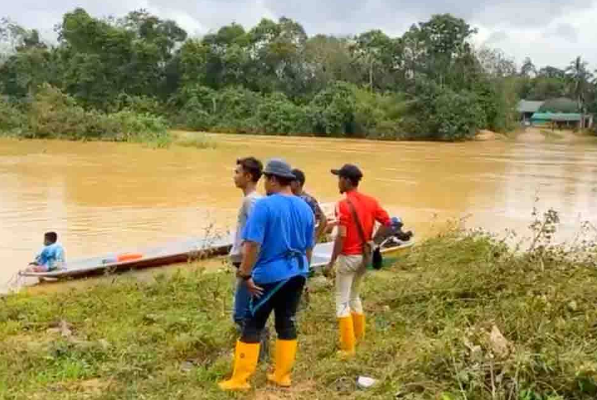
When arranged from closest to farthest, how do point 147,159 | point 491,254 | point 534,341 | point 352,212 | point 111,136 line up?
point 534,341, point 352,212, point 491,254, point 147,159, point 111,136

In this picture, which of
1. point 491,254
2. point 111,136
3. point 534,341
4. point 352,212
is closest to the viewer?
point 534,341

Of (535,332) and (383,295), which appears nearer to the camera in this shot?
(535,332)

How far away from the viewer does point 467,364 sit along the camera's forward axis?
327cm

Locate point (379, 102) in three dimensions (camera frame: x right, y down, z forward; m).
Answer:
(5.45, -6.57, 46.64)

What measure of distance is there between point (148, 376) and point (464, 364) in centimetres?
173

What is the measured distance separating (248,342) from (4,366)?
1.55 meters

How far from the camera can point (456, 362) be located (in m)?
3.31

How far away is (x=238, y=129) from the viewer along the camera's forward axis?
47.5m

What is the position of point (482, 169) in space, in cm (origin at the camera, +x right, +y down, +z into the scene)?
(677, -112, 2528)

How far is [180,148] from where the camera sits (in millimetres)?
30912

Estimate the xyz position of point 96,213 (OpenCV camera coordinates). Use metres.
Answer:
(-3.88, 0.26, 13.23)

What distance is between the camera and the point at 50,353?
418 cm

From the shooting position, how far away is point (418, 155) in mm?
31192

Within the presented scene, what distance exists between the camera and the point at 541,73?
72718 millimetres

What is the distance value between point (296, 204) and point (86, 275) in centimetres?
444

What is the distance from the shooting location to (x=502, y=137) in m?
46.2

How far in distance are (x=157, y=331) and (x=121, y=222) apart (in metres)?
7.97

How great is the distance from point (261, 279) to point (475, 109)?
42.0m

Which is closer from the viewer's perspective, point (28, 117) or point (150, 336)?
point (150, 336)

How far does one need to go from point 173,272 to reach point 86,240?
415 centimetres

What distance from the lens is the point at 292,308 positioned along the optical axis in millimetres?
3651

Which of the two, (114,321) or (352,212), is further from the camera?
(114,321)
